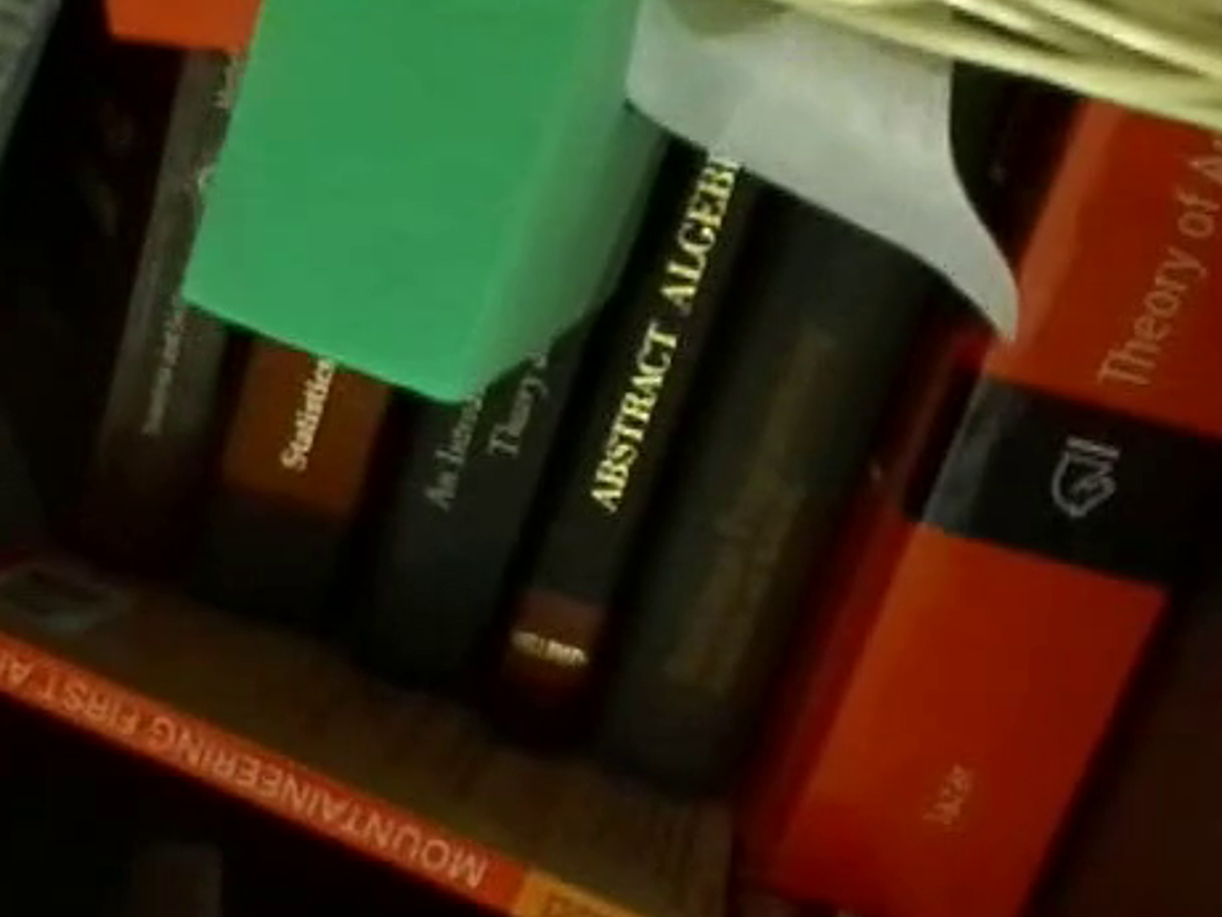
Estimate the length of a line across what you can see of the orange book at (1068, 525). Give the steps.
Physical size ≈ 5.5 cm
Endpoints: (891, 442), (1172, 574)
Size in pixels = √((1172 - 891)² + (574 - 442)²) = 310 px
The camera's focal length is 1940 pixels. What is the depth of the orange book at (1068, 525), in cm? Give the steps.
Depth = focal length × physical size / size in pixels = 1940 × 5.5 / 310 = 34.4 cm
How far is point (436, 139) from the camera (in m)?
0.23
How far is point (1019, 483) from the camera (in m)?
0.34
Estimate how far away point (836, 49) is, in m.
0.24
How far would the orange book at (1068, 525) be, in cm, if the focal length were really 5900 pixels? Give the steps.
Depth = focal length × physical size / size in pixels = 5900 × 5.5 / 310 = 104.7 cm
